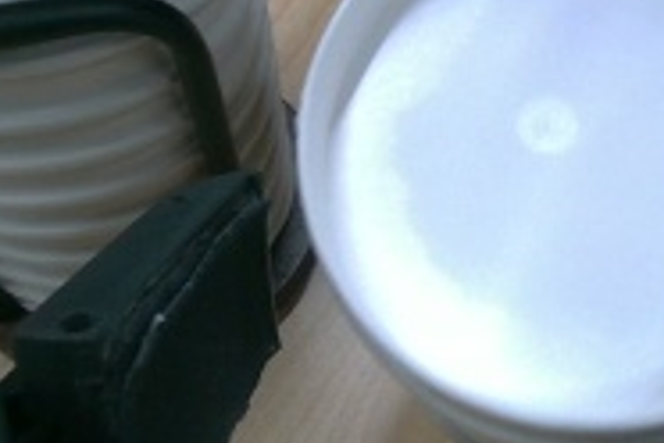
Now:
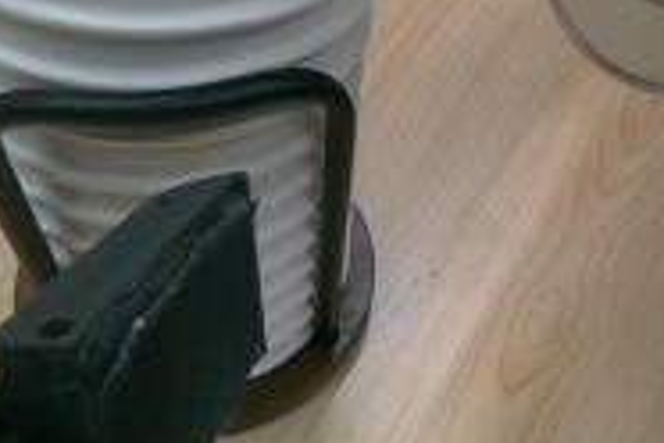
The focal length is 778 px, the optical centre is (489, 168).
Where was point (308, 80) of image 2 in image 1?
[133, 5]
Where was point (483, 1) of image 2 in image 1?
out of view
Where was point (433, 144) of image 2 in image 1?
hidden
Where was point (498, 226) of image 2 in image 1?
hidden
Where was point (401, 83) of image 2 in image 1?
hidden
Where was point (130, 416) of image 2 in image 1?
on the gripper
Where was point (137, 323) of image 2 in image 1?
on the gripper
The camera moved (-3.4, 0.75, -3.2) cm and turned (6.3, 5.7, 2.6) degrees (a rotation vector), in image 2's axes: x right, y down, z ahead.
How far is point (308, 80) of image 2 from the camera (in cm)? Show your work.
Same point in image 1: (133, 5)
Lens distortion: small
Without the rotation = (133, 5) rotated by (-6.3, -5.7, -2.6) degrees = (36, 105)
Disparity in x = 36 - 308 = -272 px
Pixels from centre = 36 - 489 = -453 px
Depth = (focal length * move right - pixels from centre * move ahead) / disparity = (778 * (-3.4) - (-453) * (-3.2)) / (-272) = (-2645.2 - 1449.6) / (-272) = -4094.8 / (-272) = 15.1 cm
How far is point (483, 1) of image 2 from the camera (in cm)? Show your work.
Same point in image 1: out of view, so can't triangulate
Depth by eye ~ 38.7 cm
